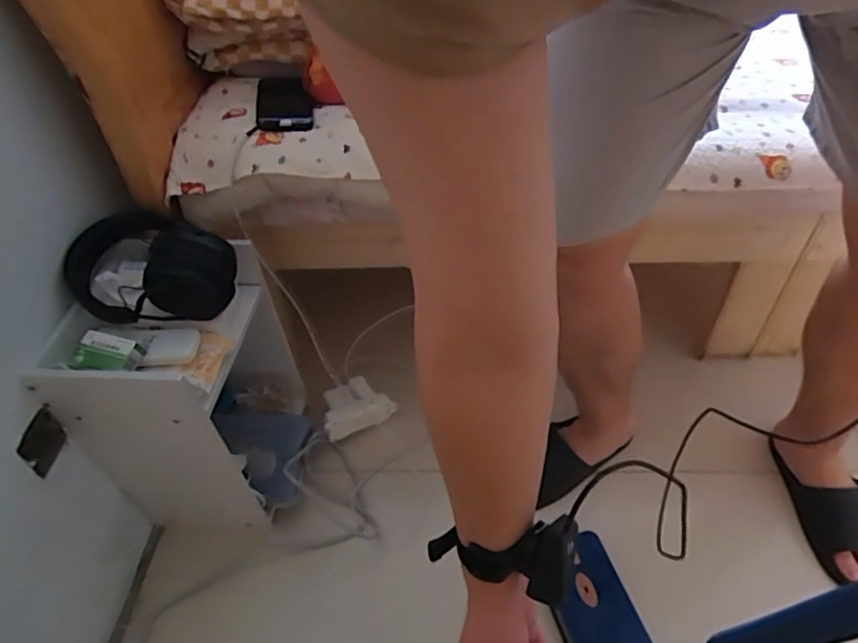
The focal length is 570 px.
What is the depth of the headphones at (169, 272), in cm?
76.3
